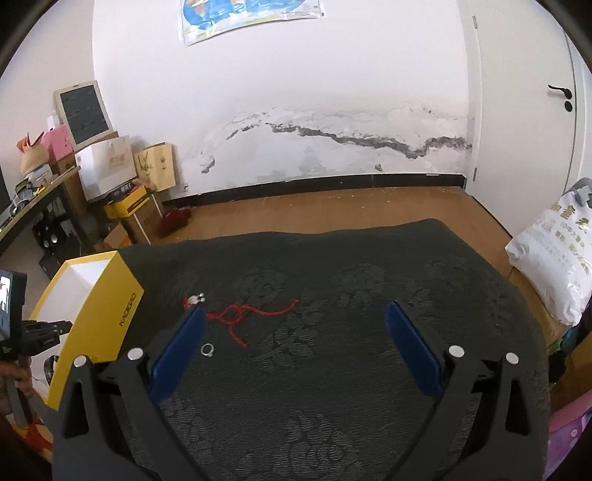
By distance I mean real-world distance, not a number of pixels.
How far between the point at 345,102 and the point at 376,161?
46.5cm

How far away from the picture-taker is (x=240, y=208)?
1.56 m

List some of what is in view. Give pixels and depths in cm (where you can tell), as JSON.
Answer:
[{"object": "white bag", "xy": [555, 255]}, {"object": "small silver ring", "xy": [207, 349]}, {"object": "box", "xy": [107, 306], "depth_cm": 26.0}, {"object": "dark cloth", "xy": [332, 370], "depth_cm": 24.0}, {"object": "white charm", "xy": [194, 299]}]

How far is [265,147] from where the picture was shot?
1.42 meters

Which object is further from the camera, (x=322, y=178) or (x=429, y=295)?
(x=322, y=178)

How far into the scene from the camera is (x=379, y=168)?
1.47 m

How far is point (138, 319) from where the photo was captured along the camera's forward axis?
321 mm

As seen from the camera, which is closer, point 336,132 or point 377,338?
point 377,338

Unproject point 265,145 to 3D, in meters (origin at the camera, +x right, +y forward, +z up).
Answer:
(-0.217, 1.417, 0.656)

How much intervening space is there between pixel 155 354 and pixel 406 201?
154.6cm

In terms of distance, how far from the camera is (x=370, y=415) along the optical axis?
0.18 m

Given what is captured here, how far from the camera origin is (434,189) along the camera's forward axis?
4.831 feet

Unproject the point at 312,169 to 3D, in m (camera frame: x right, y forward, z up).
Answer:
(0.101, 1.512, 0.509)

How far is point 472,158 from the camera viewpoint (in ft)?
4.01

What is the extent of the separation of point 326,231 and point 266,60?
44.48 inches

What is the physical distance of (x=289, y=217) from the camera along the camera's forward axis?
4.537ft

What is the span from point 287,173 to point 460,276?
1381 mm

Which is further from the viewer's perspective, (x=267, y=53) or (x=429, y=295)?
(x=267, y=53)
